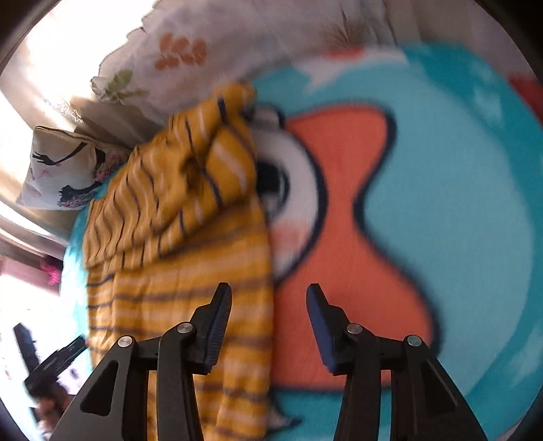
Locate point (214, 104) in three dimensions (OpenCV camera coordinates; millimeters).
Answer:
(-50, -119, 162)

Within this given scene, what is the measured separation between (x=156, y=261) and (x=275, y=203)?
0.455 feet

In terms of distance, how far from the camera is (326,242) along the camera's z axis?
145 mm

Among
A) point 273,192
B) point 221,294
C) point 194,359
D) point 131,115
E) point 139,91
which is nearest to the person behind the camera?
point 194,359

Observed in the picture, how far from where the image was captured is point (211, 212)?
0.563 ft

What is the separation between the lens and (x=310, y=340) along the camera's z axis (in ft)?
0.417

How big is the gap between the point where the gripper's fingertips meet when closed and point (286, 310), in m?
0.025

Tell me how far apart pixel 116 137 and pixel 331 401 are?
60.4 cm

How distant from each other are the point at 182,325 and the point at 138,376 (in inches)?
1.19

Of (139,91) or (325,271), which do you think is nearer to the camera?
(325,271)

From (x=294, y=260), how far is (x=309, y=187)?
0.203ft

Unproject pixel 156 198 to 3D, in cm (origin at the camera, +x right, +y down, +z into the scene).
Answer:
(-11.8, -3.7, 19.7)

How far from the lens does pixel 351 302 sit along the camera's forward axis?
12.4 cm

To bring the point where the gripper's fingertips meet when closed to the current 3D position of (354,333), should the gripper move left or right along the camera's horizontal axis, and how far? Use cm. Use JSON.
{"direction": "right", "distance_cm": 3.3}

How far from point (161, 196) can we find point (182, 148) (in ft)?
0.177

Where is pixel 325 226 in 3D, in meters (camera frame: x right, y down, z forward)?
(0.042, -0.005, 0.150)

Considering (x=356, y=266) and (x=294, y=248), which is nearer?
(x=356, y=266)

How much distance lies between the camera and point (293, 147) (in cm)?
18.9

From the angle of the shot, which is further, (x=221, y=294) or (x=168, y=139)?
(x=168, y=139)

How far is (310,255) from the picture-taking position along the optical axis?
148 millimetres

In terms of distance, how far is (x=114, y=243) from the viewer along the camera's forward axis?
9.02 inches

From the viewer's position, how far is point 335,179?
0.159m

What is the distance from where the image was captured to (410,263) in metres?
0.113

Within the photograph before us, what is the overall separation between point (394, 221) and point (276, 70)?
29.1cm

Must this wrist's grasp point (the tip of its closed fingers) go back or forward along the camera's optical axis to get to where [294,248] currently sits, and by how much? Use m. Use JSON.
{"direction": "forward", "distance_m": 0.026}

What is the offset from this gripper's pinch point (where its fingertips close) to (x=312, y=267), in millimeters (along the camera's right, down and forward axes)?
(30, -12, 15)

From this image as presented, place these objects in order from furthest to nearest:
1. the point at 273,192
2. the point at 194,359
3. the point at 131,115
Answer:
the point at 131,115 > the point at 273,192 > the point at 194,359
